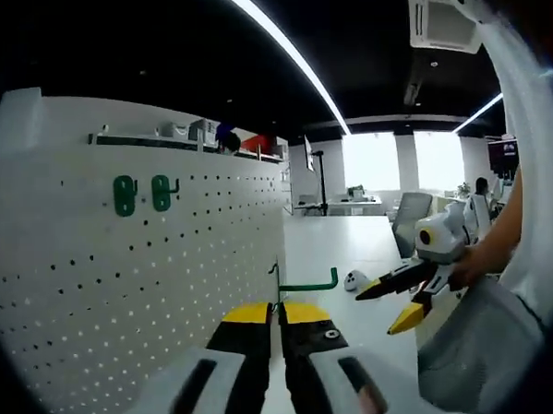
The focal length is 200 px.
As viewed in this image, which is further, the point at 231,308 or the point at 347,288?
the point at 347,288

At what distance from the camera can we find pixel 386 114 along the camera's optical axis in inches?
147.48

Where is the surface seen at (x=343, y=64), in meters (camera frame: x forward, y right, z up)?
(2.349, 1.077, 2.271)

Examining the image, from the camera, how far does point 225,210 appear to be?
12.48 inches

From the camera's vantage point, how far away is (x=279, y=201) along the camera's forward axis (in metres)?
0.48

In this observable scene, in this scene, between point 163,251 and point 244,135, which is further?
point 244,135

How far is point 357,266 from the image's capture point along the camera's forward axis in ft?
2.27

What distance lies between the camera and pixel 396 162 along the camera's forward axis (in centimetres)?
472.1

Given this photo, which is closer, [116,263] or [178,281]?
[116,263]

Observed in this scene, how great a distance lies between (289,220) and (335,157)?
415.1cm

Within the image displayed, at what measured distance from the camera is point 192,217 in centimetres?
25.6

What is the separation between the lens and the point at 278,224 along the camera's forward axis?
18.83 inches

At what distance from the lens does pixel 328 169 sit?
17.911 ft

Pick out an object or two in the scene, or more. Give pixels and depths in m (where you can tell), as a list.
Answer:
- white pegboard (142,289): 0.178 m
- green hook (307,287)

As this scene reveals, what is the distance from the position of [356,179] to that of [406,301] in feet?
17.27

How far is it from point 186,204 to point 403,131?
6.17 meters

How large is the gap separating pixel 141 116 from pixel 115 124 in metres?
0.43

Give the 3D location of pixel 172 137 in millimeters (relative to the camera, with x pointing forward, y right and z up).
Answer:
(2183, -1359, 913)
